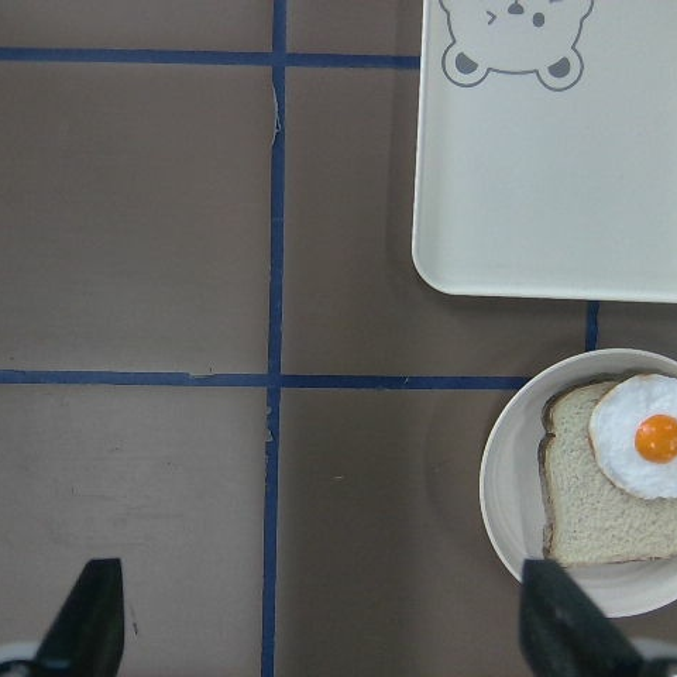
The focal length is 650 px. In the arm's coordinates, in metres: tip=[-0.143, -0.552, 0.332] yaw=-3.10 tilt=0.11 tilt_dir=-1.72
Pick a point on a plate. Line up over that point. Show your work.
Plate: at (631, 588)
Going straight down, the gripper lands at: (277, 413)
Gap right in the image: about 0.263 m
Gap up in the image: about -0.135 m
Image right, in the arm's axes = (cos(yaw), sin(yaw)) = (cos(-3.10), sin(-3.10)) = (-0.999, -0.042)
Image up, in the arm's axes = (-sin(yaw), cos(yaw)) = (0.042, -0.999)
Move = gap right * image right + gap up * image up = 0.263 * (-0.999, -0.042) + (-0.135) * (0.042, -0.999) = (-0.268, 0.124) m
Target = tip + move = (-0.143, -0.552) + (-0.268, 0.124) = (-0.411, -0.428) m
Distance to move = sqrt((-0.268)^2 + 0.124^2) = 0.295 m
Lined up already (within 0.02 m)? 0.295 >= 0.02, so no
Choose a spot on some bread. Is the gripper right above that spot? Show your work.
Bread: at (598, 525)
Going straight down, the gripper lands at: (277, 413)
Gap right in the image: about 0.235 m
Gap up in the image: about -0.084 m
Image right, in the arm's axes = (cos(yaw), sin(yaw)) = (cos(-3.10), sin(-3.10)) = (-0.999, -0.042)
Image up, in the arm's axes = (-sin(yaw), cos(yaw)) = (0.042, -0.999)
Move = gap right * image right + gap up * image up = 0.235 * (-0.999, -0.042) + (-0.084) * (0.042, -0.999) = (-0.238, 0.074) m
Target = tip + move = (-0.143, -0.552) + (-0.238, 0.074) = (-0.381, -0.478) m
Distance to move = sqrt((-0.238)^2 + 0.074^2) = 0.249 m
Lined up (within 0.02 m)? 0.249 >= 0.02, so no
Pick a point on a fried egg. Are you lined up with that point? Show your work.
Fried egg: at (652, 423)
Going straight down, the gripper lands at: (277, 413)
Gap right in the image: about 0.269 m
Gap up in the image: about -0.008 m
Image right, in the arm's axes = (cos(yaw), sin(yaw)) = (cos(-3.10), sin(-3.10)) = (-0.999, -0.042)
Image up, in the arm's axes = (-sin(yaw), cos(yaw)) = (0.042, -0.999)
Move = gap right * image right + gap up * image up = 0.269 * (-0.999, -0.042) + (-0.008) * (0.042, -0.999) = (-0.269, -0.003) m
Target = tip + move = (-0.143, -0.552) + (-0.269, -0.003) = (-0.412, -0.555) m
Distance to move = sqrt((-0.269)^2 + (-0.003)^2) = 0.269 m
Lined up (within 0.02 m)? 0.269 >= 0.02, so no
